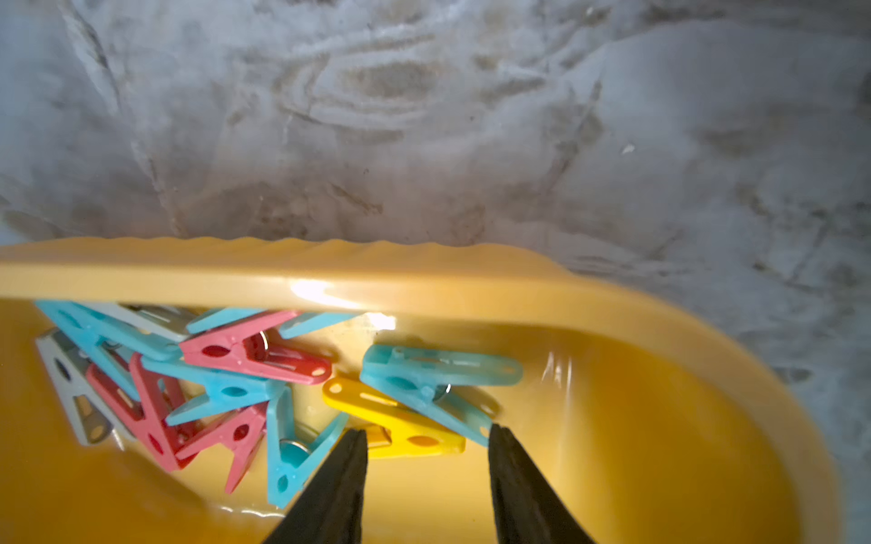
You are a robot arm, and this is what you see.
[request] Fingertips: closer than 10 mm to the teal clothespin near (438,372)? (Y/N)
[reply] N
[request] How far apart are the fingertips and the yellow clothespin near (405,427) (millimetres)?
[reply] 25 mm
